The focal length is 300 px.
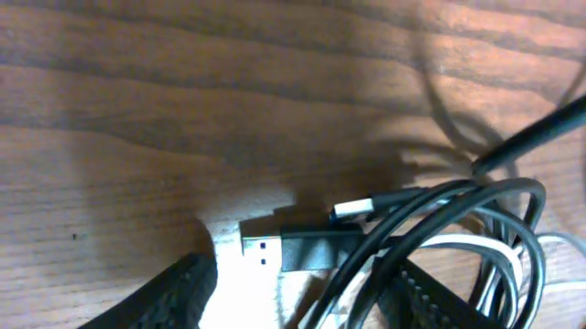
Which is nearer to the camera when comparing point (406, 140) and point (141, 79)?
point (141, 79)

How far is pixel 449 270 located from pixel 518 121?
0.222ft

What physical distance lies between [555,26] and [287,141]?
4.32 inches

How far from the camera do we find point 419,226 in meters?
0.084

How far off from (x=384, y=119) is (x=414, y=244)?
42mm

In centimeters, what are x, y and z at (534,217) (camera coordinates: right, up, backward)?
(9.7, -2.1, -11.9)

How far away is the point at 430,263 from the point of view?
0.405 ft

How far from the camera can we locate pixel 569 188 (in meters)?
0.135

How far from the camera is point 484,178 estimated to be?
0.388 ft

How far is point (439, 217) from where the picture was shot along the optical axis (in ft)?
0.275

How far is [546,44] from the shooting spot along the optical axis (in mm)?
111

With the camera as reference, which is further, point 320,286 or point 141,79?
point 320,286

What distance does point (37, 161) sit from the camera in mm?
78

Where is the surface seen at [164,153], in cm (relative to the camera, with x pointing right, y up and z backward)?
(-3.8, 0.3, -8.5)

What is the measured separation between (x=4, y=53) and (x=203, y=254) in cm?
7.3

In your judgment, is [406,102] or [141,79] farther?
[406,102]

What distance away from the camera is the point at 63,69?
74 mm
